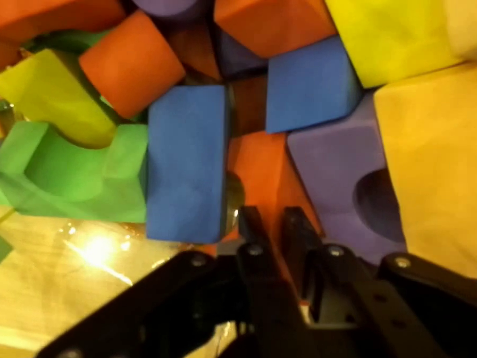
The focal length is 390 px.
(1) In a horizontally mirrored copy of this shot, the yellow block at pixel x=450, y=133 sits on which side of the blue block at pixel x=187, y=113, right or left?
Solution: Left.
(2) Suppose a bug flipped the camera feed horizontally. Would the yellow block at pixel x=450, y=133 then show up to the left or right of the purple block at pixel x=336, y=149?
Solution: Left.
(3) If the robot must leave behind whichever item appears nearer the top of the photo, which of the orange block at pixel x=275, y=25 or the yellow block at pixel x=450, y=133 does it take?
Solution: The yellow block.
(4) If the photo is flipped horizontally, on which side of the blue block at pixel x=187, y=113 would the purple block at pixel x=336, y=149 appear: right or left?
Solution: Left.
